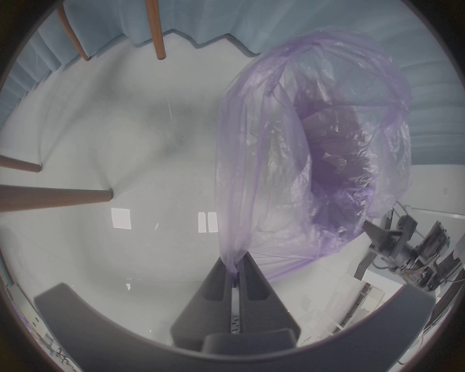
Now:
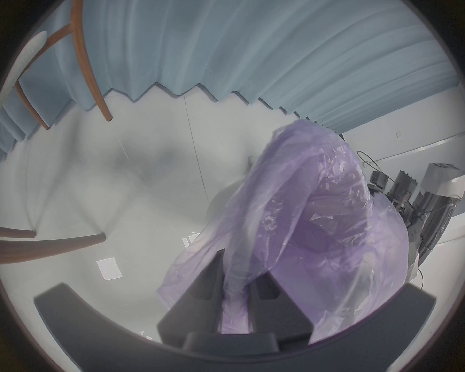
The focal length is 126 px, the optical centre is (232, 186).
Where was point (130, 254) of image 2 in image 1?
[134, 229]
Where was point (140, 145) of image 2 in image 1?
[191, 94]
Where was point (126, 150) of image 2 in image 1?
[171, 95]
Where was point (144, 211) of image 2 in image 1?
[171, 179]
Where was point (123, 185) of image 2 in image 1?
[153, 137]
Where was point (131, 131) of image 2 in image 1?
[183, 75]
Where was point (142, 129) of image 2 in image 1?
[199, 77]
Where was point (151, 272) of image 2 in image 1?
[154, 258]
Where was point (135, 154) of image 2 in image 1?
[181, 102]
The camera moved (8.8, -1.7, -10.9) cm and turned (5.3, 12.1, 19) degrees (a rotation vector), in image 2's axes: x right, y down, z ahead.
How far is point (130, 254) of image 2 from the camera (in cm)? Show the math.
In image 1: (134, 229)
Lens distortion: too large to triangulate
Depth by eye ≈ 27.8 cm
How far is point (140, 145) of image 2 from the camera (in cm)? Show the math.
In image 1: (191, 94)
Lens distortion: too large to triangulate
Depth by eye ≈ 37.0 cm
